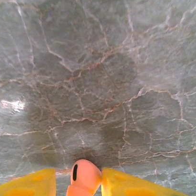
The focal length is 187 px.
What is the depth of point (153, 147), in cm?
9.3
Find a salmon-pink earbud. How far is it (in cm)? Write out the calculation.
Position in the image: (83, 182)
Edges: (70, 182), (98, 187)
Apparent size = sqrt((98 - 70)^2 + (187 - 182)^2) = 28 px
True size ≈ 1.4 cm
Depth = focal length * true size / apparent size = 187 * 1.4 / 28 = 9.3 cm
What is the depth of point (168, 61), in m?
0.07
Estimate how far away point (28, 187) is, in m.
0.07
